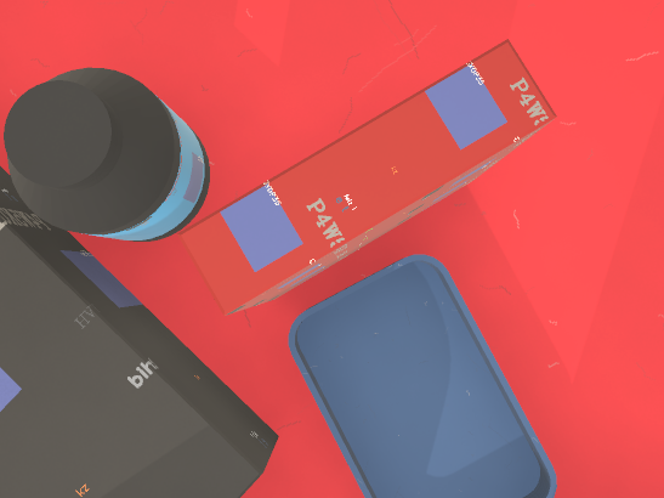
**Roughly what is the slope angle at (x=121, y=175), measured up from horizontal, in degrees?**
58 degrees

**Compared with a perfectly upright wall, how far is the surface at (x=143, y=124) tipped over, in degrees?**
32 degrees

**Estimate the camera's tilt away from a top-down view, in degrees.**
2 degrees

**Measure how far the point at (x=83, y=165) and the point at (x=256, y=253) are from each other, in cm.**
7 cm

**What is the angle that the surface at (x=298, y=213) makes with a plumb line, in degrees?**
90 degrees

